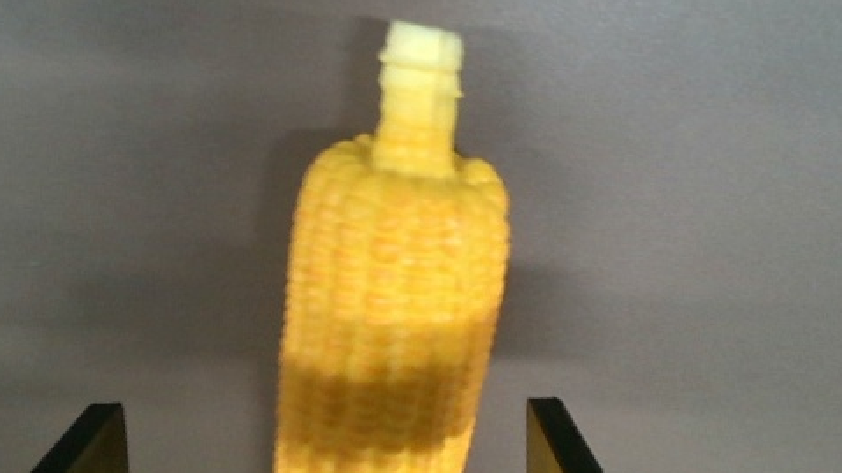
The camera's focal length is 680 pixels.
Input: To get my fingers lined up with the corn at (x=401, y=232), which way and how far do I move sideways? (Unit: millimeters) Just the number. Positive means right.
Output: +17
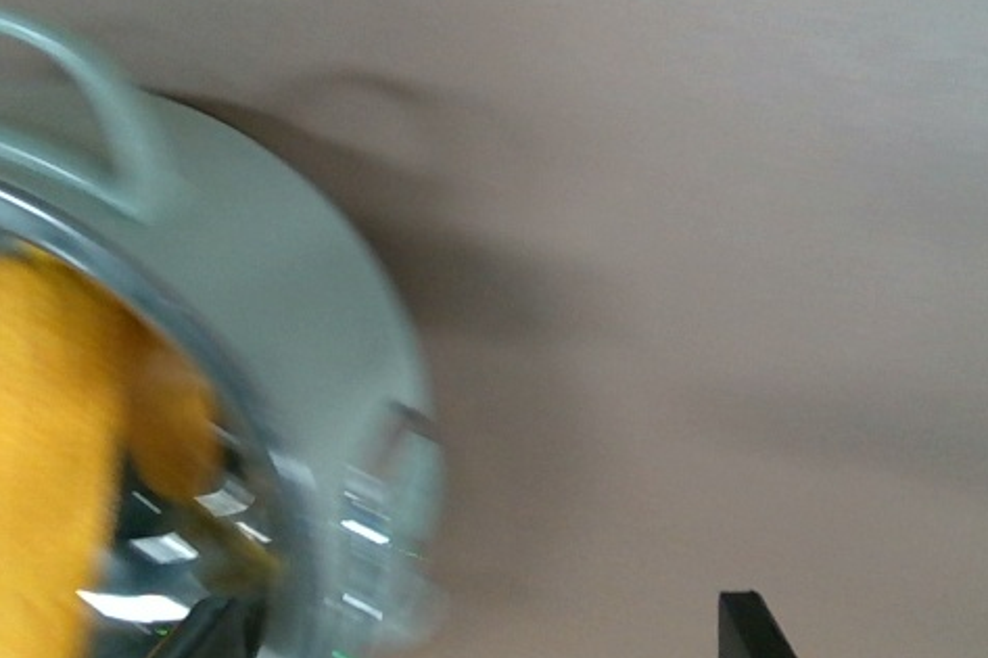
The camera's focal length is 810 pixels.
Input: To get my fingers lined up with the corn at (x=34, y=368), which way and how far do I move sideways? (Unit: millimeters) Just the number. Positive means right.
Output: -132
